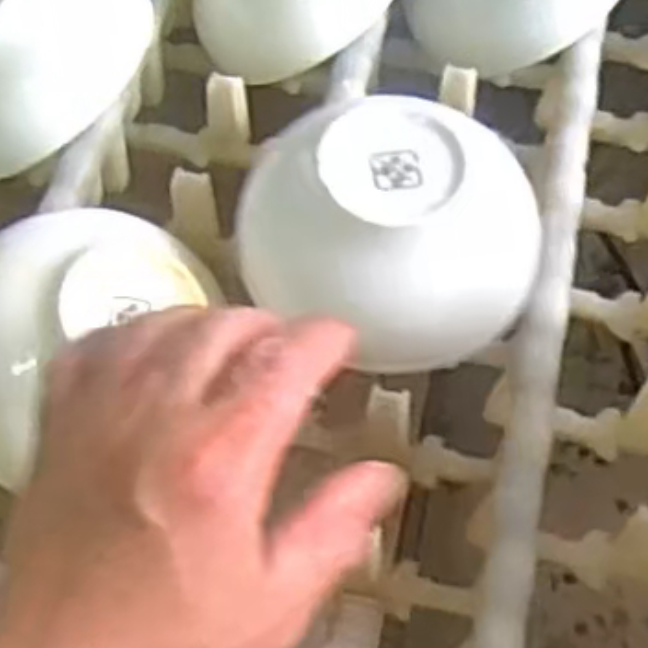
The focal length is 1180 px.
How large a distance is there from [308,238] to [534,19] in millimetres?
173

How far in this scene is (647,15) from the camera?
60.6 cm

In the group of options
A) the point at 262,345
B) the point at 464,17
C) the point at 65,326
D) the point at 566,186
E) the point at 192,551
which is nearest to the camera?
the point at 192,551

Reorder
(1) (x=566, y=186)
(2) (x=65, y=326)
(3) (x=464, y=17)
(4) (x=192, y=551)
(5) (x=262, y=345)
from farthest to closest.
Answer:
1. (3) (x=464, y=17)
2. (1) (x=566, y=186)
3. (2) (x=65, y=326)
4. (5) (x=262, y=345)
5. (4) (x=192, y=551)

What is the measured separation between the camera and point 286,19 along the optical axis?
520mm

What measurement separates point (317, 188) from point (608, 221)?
0.554 ft

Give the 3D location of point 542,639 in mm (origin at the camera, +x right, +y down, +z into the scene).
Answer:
(157, 226, 857)

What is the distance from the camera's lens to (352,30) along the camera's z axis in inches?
20.35

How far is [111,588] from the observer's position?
299 millimetres

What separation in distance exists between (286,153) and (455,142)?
0.063 meters

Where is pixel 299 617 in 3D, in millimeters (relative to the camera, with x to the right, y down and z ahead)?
(-6, 79, 325)

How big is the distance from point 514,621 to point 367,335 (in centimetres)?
10.9

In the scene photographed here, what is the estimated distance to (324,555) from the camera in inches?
13.00

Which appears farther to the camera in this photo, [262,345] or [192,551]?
[262,345]

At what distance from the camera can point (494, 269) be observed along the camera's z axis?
442 mm

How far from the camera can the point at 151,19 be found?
53.4cm

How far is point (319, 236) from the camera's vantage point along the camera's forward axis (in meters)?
0.428

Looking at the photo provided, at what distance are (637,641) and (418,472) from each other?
17.37 inches

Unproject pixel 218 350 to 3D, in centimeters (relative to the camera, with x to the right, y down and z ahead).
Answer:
(-2.9, 0.7, 33.4)

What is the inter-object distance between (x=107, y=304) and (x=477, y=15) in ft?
0.742

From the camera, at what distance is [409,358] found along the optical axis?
16.95 inches

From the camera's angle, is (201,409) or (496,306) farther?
(496,306)

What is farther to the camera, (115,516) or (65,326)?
(65,326)
